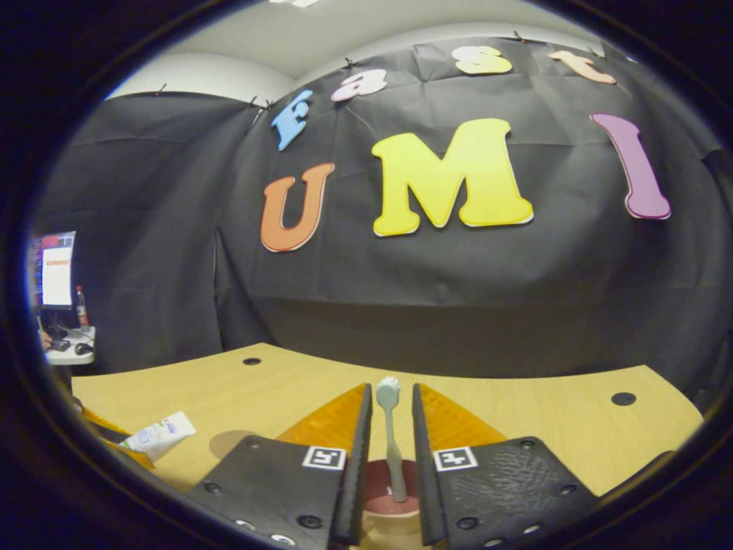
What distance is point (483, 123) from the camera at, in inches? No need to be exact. 17 in.
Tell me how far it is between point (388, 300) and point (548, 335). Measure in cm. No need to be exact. 35 cm.
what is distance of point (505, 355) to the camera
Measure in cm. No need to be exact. 40 cm.
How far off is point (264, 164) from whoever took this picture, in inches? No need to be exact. 35 in.
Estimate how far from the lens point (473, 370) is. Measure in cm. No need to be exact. 43 cm.
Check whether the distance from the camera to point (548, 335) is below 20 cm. No.
